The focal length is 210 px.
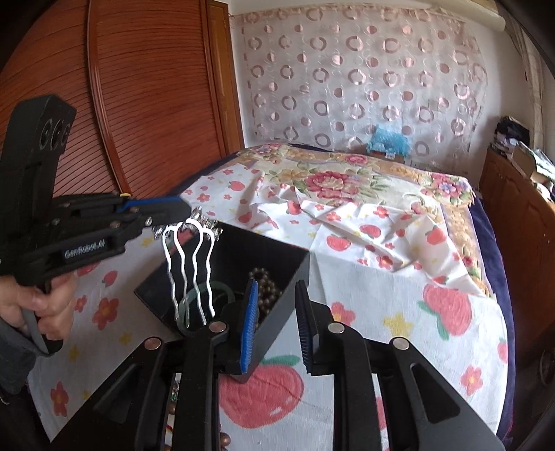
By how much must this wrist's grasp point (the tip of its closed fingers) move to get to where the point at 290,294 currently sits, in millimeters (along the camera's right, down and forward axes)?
(11, 15, 49)

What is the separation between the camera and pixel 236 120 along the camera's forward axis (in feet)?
6.595

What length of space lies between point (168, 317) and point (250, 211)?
613 mm

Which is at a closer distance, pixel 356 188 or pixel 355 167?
pixel 356 188

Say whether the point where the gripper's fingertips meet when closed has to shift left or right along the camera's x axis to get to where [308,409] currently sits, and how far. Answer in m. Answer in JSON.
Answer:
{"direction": "right", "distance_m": 0.025}

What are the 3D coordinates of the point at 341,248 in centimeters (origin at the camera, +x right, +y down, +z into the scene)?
(20.0, 4.5, 63.5)

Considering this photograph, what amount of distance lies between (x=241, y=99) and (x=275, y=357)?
7.729ft

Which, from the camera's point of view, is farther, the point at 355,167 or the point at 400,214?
the point at 355,167

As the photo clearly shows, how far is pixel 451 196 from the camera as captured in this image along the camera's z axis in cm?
80.7

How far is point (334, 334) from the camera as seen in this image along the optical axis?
7.4cm

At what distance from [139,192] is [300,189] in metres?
0.753

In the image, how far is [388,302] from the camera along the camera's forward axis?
200 millimetres

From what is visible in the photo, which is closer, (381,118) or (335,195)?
(335,195)

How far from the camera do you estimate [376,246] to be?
622 millimetres

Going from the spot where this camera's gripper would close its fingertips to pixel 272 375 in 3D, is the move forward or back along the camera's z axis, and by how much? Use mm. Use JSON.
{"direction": "forward", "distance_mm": 30}

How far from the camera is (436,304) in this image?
184 millimetres

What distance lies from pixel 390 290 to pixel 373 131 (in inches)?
72.79

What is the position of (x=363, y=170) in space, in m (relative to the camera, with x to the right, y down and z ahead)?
(0.468, -0.340, 1.053)

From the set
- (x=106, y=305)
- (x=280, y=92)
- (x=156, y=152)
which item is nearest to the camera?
(x=106, y=305)

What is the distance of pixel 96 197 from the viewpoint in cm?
13.0

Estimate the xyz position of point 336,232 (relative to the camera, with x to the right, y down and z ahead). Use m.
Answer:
(0.200, -0.003, 0.694)

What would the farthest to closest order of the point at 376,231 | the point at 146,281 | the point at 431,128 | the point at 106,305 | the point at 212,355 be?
1. the point at 431,128
2. the point at 376,231
3. the point at 106,305
4. the point at 146,281
5. the point at 212,355

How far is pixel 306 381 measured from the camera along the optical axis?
152 millimetres

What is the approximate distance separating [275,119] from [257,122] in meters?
0.220

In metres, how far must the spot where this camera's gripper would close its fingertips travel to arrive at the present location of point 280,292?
0.090

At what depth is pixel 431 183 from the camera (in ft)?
2.976

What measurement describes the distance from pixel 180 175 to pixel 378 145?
1555 mm
